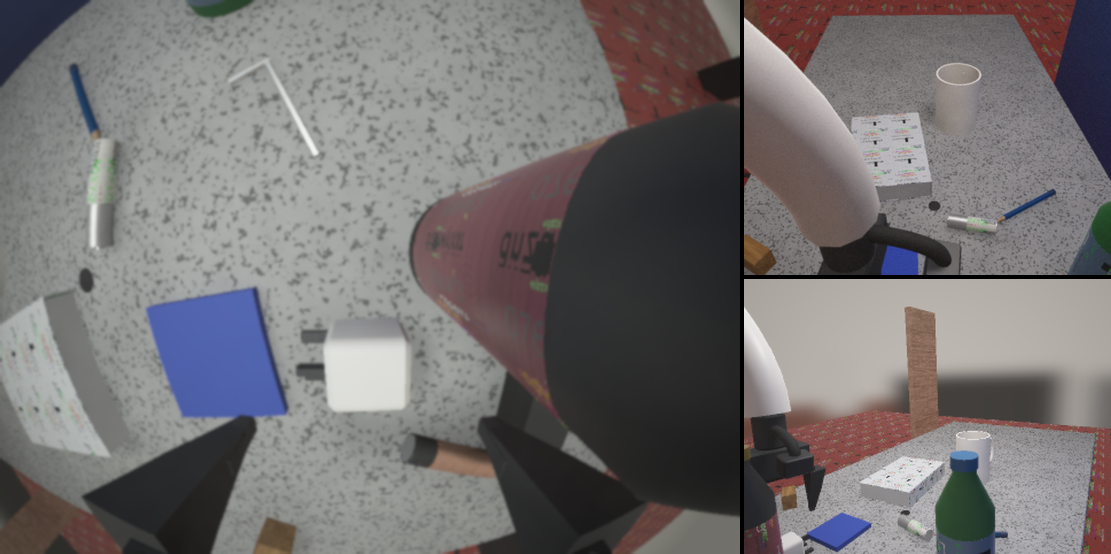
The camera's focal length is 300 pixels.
Depth to the tile at [219, 355], please.
Answer:
15.4 centimeters
Estimate the distance between the camera and the coin at [86, 280].
Answer:
15.0 centimeters
The bottle at [613, 296] or the point at [356, 456]: which one is nearer the camera?
Answer:
the bottle at [613, 296]
Less than 7.6 centimeters between the lens and the plug at [362, 363]? (Y/N)
Answer:
N
I wonder if the point at [347, 482] is further away from the camera than the hex key at [285, 98]. (Y/N)
Answer:
Y
